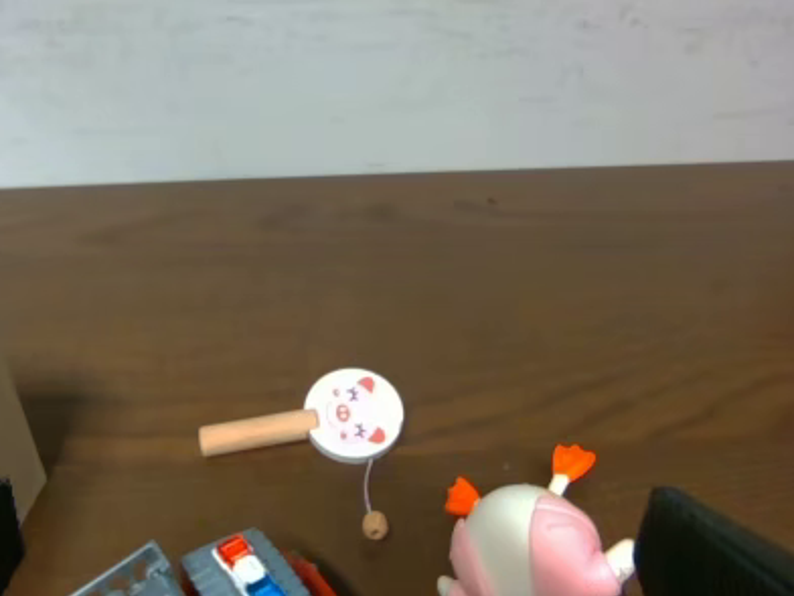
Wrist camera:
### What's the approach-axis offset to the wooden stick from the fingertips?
19.6 centimeters

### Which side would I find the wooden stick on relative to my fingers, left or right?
left

